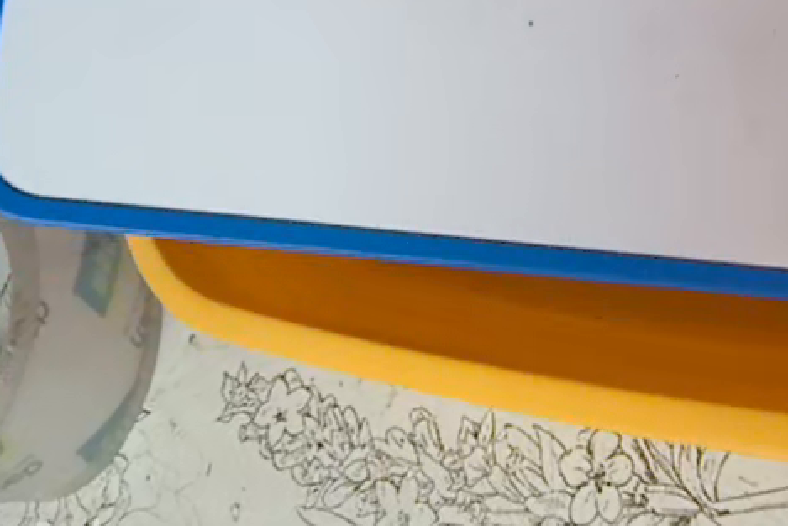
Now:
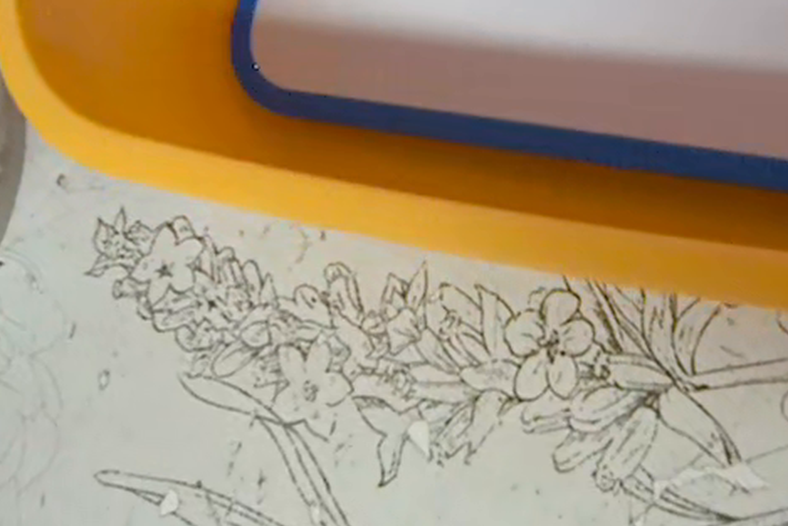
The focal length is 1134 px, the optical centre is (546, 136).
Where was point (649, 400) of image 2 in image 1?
[681, 524]
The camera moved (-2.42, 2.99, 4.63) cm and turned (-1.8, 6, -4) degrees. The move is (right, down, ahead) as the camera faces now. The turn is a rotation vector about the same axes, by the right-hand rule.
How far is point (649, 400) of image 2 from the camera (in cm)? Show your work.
Match in image 1: (681, 524)
Lens distortion: small, but non-square pixels can throw off triangulation
Estimated depth ≈ 24.1 cm
